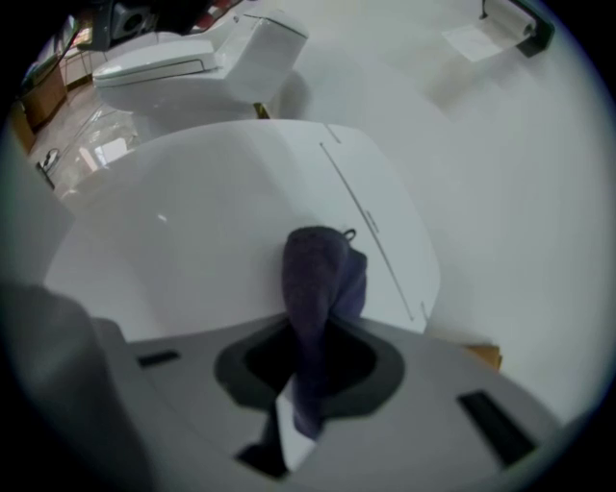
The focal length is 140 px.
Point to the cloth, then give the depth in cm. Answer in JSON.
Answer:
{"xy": [317, 279], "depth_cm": 9.9}

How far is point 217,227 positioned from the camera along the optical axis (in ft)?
0.328

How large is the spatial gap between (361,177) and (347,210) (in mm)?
78

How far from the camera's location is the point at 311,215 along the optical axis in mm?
144

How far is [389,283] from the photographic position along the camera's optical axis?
175mm

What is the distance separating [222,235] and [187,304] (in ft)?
0.183

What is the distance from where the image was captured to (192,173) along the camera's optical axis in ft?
0.318

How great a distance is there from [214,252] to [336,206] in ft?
0.430

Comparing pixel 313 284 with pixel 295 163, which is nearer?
pixel 313 284

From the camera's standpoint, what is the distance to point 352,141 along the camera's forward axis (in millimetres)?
228

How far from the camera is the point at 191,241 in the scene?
0.088m

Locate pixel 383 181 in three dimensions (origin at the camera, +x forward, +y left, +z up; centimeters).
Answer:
(23.6, -13.2, 11.3)

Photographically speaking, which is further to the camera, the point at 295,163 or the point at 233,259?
the point at 295,163

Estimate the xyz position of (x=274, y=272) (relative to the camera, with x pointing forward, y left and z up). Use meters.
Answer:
(0.114, 0.029, -0.024)

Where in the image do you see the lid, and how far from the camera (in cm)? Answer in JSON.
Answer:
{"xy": [211, 222], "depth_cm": 9.8}

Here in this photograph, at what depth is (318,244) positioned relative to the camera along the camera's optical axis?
10.7 centimetres

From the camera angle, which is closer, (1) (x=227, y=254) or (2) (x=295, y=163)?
(1) (x=227, y=254)

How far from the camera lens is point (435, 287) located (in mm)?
247

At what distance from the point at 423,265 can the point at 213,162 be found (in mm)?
347
